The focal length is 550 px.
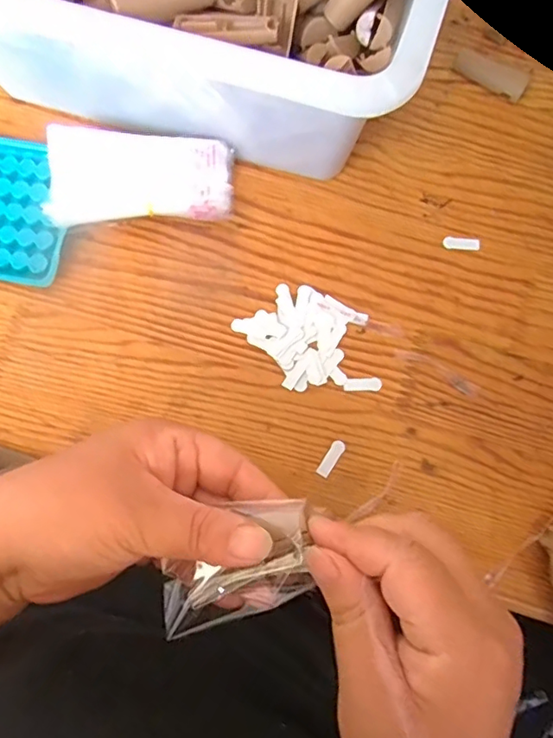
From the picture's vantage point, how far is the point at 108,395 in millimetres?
330

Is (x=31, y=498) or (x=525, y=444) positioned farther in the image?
(x=525, y=444)

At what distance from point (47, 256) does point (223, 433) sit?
6.14 inches

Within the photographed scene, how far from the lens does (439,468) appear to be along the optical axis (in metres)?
0.32

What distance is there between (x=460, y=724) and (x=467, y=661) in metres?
0.02

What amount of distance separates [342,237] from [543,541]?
213 mm

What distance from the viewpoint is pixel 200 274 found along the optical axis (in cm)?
34.7

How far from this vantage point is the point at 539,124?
363 mm

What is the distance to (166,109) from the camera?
0.33 meters

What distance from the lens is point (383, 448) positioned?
0.32 m

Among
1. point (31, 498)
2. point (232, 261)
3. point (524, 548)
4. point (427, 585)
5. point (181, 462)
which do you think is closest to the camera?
point (427, 585)

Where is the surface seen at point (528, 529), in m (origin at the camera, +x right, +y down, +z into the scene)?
(0.142, 0.090, 0.311)

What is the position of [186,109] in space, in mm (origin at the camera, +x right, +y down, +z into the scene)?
(-52, -151, 320)

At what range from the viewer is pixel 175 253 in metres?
0.35

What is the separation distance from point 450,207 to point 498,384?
0.12 meters

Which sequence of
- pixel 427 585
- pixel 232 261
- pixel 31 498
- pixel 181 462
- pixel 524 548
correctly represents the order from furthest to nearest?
1. pixel 232 261
2. pixel 524 548
3. pixel 181 462
4. pixel 31 498
5. pixel 427 585

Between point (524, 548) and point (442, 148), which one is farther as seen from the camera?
point (442, 148)

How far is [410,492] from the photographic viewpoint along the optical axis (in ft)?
1.04

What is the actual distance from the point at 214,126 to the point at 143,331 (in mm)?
131

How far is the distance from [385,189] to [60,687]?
0.32m

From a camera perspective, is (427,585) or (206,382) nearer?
(427,585)

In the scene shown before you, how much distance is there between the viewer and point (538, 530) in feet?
1.01

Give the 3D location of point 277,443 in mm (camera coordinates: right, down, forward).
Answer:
(1, 44, 325)
